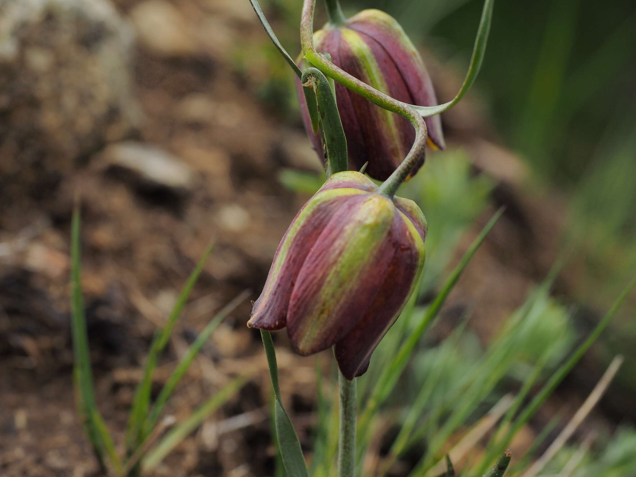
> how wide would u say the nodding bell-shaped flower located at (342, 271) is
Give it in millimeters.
21 mm.
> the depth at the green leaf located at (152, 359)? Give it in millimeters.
189 mm.
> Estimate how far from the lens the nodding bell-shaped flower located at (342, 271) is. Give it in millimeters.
136 mm.
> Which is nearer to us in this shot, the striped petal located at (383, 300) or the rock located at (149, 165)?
The striped petal.
